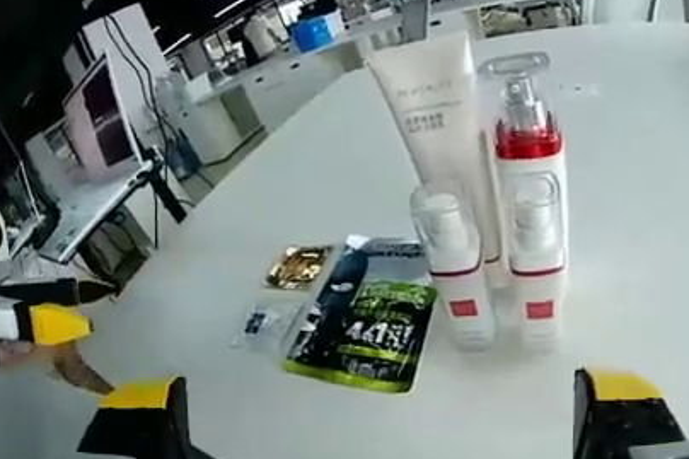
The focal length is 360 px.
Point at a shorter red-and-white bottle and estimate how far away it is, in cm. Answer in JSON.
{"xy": [444, 224], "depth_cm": 16.8}
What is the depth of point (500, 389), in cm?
19.7
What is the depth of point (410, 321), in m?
0.27
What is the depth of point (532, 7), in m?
3.13
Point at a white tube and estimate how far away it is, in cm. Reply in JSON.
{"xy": [425, 79], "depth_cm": 18.5}
